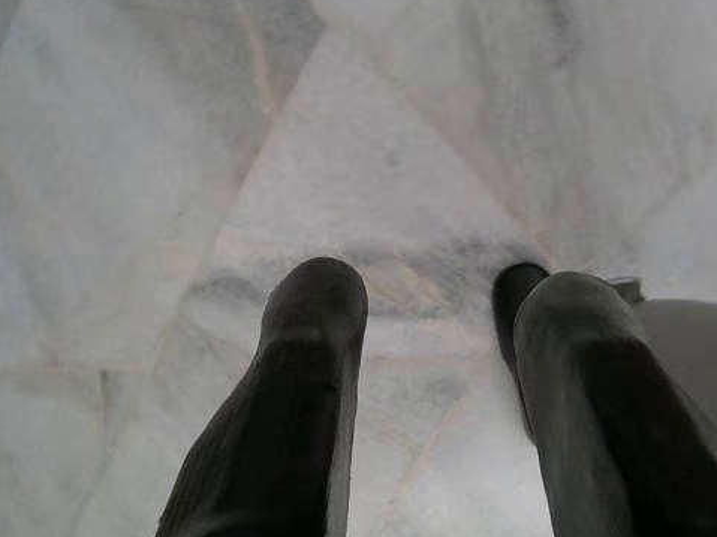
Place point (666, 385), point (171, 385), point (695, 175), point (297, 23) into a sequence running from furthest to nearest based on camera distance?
1. point (171, 385)
2. point (297, 23)
3. point (695, 175)
4. point (666, 385)

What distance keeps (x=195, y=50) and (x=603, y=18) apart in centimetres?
41.6

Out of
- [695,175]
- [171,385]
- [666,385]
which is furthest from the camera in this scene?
[171,385]

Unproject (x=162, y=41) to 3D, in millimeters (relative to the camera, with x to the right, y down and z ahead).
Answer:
(-208, -242, 667)

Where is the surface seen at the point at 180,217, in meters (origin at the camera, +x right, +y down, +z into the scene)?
(-0.194, -0.055, 0.681)

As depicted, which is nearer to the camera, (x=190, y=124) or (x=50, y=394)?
(x=190, y=124)

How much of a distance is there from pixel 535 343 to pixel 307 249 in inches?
22.33

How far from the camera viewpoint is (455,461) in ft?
2.106

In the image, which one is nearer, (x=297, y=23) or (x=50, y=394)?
(x=297, y=23)

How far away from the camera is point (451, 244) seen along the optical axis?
0.622 meters

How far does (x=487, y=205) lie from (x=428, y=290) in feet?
0.346

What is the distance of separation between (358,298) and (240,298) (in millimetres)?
590

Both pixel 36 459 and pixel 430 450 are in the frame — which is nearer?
pixel 430 450

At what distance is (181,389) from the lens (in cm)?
70.5

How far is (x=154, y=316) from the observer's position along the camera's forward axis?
702 millimetres

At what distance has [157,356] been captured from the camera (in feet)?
2.321

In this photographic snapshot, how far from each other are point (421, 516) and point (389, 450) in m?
0.081

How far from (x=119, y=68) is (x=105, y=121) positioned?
0.060m

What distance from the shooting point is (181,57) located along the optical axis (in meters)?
0.663

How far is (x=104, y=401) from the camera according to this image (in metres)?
0.730

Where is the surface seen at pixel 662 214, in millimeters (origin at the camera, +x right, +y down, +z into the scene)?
(297, -52, 579)

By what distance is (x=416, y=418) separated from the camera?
646 mm

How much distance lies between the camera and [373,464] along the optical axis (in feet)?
2.170
